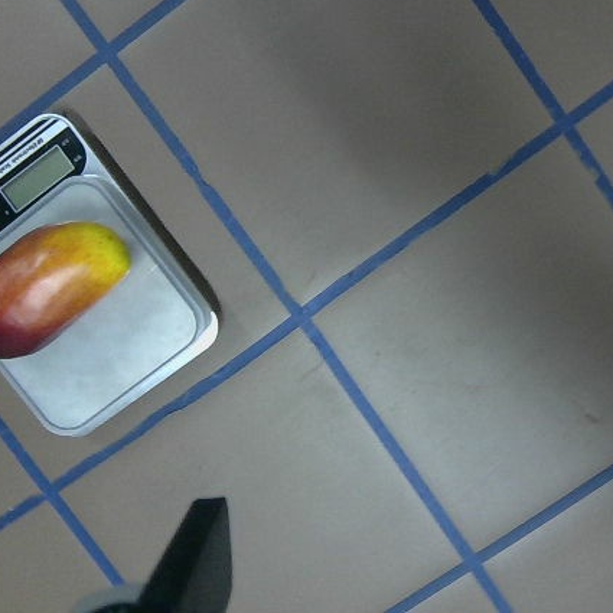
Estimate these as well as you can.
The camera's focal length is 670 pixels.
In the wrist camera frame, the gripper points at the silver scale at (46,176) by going up.
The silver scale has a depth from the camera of 47.7 cm.
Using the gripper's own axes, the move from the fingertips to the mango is 22.1 cm to the left, 2.1 cm up and 26.1 cm forward.
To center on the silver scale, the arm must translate left.
